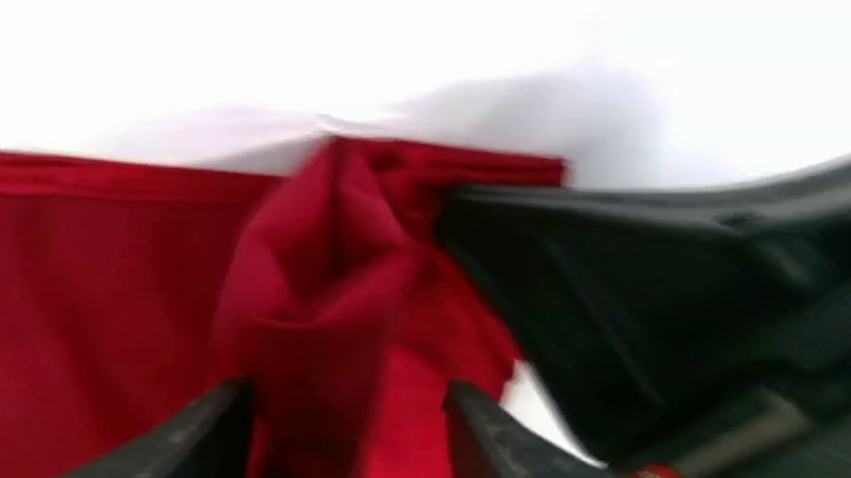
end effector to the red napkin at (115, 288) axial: 3.0 cm
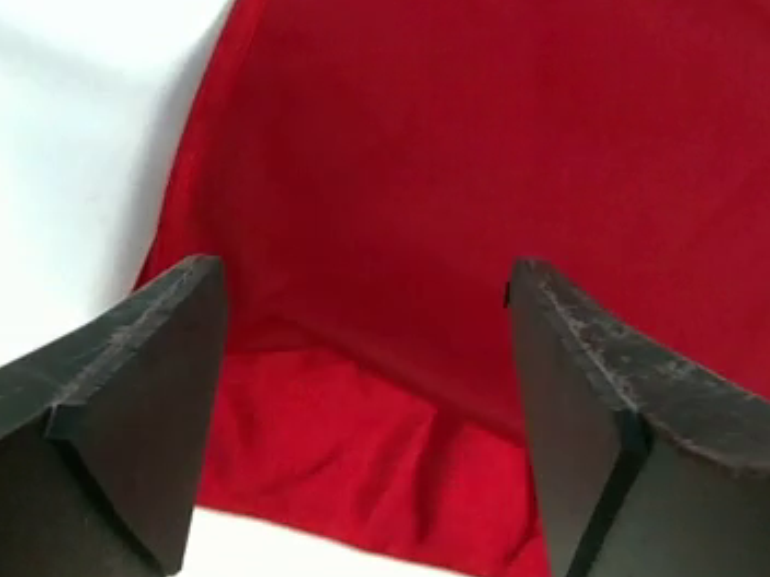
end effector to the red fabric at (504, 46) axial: 12.0 cm
